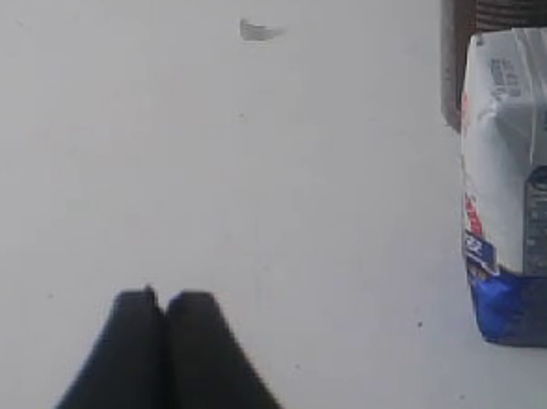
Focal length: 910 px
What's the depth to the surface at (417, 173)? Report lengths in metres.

0.417 metres

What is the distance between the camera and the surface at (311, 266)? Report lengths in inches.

14.9 inches

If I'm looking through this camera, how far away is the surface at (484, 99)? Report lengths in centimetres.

28.5 centimetres

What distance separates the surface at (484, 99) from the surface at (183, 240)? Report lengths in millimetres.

158 millimetres

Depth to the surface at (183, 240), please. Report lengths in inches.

15.6 inches

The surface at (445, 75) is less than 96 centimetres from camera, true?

yep

